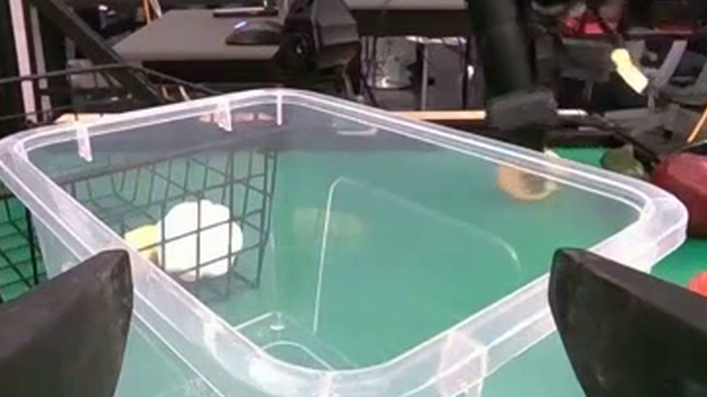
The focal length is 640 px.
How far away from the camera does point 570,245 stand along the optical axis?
25.9 centimetres

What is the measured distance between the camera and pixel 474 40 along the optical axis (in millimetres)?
571

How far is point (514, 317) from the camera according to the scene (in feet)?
0.536

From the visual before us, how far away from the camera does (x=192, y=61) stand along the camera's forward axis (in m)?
1.080

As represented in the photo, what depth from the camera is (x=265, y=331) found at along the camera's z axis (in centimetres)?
38.6

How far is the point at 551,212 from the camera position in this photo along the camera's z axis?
260 millimetres

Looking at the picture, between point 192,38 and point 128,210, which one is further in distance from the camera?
point 192,38

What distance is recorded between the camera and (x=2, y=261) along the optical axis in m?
0.475

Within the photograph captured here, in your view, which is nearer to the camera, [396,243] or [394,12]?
[396,243]

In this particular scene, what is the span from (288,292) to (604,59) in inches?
14.01

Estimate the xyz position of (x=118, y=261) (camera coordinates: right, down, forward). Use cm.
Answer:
(-3.7, 1.0, 9.9)

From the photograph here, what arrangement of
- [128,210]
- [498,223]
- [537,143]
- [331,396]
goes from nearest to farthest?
1. [331,396]
2. [498,223]
3. [128,210]
4. [537,143]

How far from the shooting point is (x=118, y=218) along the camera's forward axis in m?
0.308

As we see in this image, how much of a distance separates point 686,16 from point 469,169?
100.09 inches

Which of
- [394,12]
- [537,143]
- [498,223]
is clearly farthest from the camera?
[394,12]

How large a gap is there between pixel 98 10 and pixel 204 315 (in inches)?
148.12

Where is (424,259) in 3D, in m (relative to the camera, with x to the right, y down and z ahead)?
(0.033, 0.029, 0.311)

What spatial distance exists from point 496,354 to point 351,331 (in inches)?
8.36

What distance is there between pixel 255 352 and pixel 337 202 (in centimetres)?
20.7

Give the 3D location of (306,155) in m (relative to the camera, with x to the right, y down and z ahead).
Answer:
(-0.027, -0.024, 0.356)

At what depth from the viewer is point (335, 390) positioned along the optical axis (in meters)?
0.134
